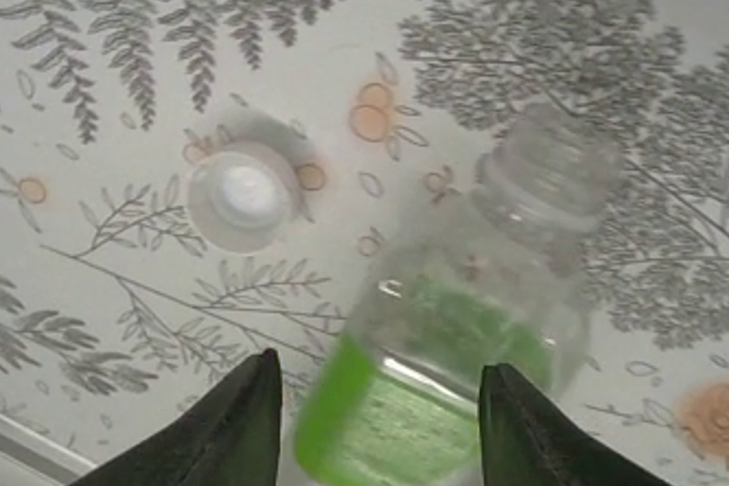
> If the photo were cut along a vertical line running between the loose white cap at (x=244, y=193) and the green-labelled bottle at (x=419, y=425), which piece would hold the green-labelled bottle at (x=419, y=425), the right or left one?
right
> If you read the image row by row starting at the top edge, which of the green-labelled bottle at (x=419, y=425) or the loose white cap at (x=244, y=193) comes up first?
the loose white cap
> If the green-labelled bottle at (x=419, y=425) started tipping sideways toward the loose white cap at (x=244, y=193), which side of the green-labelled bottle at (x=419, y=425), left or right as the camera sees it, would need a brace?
left
